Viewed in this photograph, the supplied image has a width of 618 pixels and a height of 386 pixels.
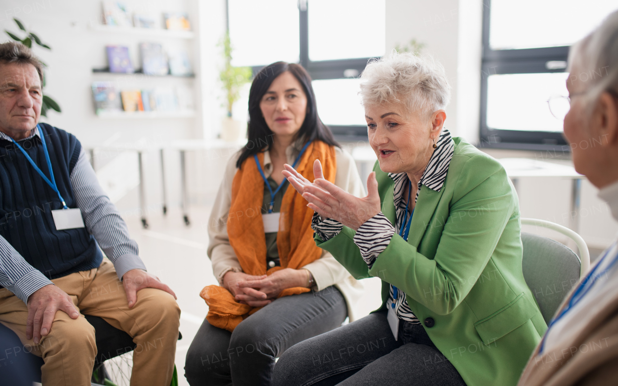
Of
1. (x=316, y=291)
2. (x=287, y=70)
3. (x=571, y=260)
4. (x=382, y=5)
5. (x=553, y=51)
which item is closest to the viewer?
(x=571, y=260)

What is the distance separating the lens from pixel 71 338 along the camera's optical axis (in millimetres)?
1286

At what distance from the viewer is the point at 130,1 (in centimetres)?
530

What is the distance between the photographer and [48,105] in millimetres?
2689

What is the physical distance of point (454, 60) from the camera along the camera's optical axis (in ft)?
12.4

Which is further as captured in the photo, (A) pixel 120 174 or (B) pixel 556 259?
(A) pixel 120 174

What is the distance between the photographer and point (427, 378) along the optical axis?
1.07m

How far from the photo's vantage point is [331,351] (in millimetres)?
1260

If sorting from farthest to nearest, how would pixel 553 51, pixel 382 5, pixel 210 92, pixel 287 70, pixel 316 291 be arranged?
pixel 210 92, pixel 382 5, pixel 553 51, pixel 287 70, pixel 316 291

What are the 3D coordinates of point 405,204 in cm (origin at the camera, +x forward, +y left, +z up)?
(133, -29, -3)

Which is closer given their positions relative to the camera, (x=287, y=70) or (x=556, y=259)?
(x=556, y=259)

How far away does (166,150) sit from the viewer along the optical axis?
577 centimetres

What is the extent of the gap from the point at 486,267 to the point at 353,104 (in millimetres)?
4220

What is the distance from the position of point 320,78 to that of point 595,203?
3.15 m

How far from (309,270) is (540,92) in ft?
10.2

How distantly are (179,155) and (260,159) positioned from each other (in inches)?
159

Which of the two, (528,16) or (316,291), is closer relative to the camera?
(316,291)

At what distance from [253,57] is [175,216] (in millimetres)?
2345

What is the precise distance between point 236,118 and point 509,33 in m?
3.03

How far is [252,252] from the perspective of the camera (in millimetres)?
1689

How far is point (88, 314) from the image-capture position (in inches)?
59.8

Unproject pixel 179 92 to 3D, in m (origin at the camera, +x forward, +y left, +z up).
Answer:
(5.84, 1.70, 1.32)

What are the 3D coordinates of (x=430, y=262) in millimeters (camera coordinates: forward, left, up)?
(1077, -295, -169)
